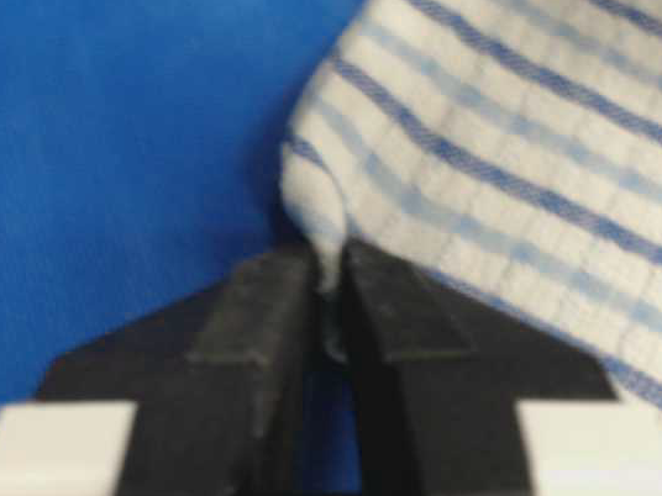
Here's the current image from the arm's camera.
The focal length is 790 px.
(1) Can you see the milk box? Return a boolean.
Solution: False
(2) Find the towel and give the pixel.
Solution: [520, 147]
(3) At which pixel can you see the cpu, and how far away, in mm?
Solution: Not in this picture.
